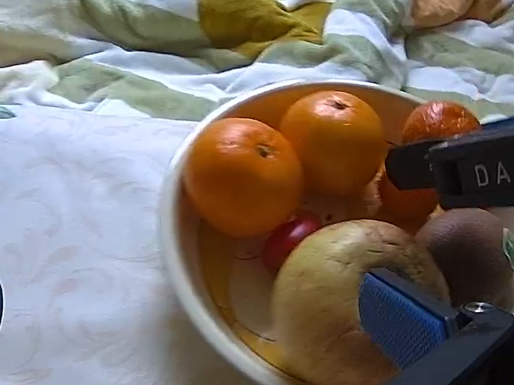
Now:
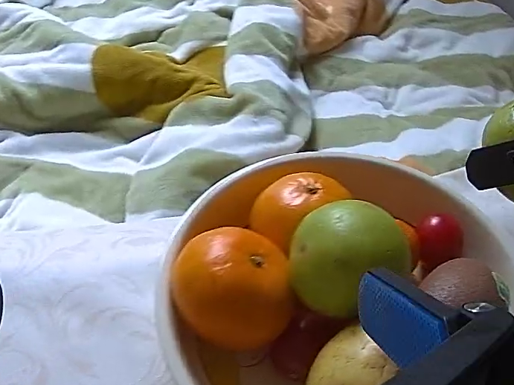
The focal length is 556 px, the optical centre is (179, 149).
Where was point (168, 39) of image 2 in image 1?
out of view
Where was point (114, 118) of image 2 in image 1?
[212, 49]
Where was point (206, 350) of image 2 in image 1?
[205, 235]
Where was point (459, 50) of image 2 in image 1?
out of view
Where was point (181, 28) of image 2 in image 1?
out of view
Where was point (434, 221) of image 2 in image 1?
hidden
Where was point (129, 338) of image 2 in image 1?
[142, 211]
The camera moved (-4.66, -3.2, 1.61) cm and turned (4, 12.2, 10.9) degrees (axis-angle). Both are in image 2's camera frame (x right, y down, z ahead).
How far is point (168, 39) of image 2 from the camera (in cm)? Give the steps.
Match in image 1: out of view, so can't triangulate
Depth ≈ 79.3 cm
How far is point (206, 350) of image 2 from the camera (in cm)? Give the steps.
Match in image 1: (205, 235)
Lens distortion: too large to triangulate
Depth ≈ 24.3 cm
